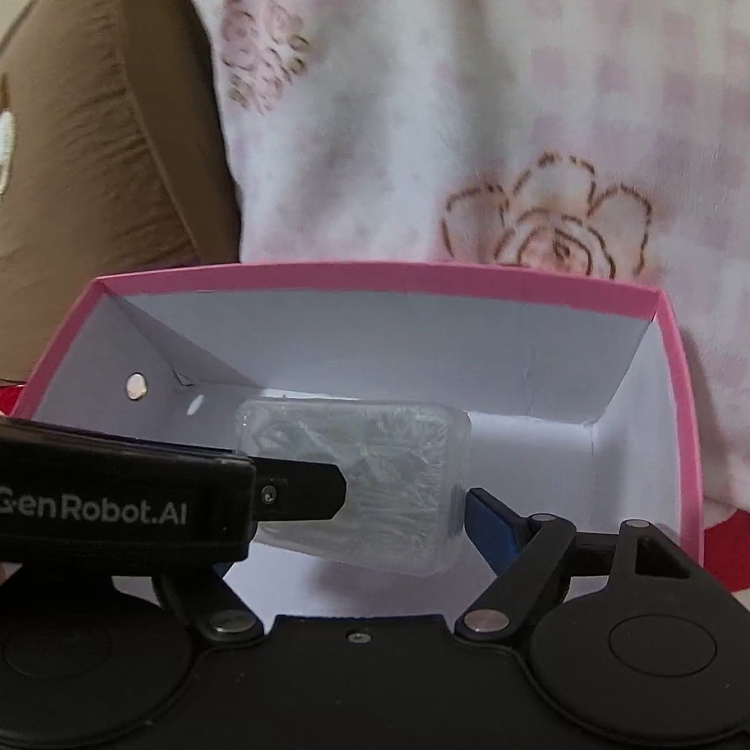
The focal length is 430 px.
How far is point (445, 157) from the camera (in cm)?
15.5
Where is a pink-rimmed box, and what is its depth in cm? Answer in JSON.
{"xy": [567, 373], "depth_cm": 18.2}
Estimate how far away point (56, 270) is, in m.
0.256
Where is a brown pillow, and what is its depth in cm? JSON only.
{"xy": [89, 162], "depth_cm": 20.7}
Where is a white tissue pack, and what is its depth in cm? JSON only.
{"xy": [400, 457], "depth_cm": 13.8}
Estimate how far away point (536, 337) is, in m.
0.168
